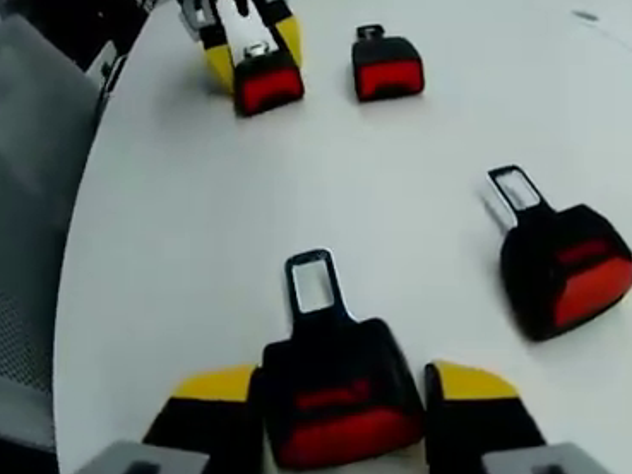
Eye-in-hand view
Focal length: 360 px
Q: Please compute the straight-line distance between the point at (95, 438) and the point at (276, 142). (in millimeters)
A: Approx. 206 mm.
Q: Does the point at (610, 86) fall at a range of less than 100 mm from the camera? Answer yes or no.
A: No.
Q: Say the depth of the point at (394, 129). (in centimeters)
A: Approx. 21.7 cm.
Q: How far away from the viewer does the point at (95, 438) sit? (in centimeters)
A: Approx. 12.8 cm.
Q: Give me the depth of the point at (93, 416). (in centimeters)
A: Approx. 13.6 cm.
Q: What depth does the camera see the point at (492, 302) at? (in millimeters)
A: Approx. 135 mm.
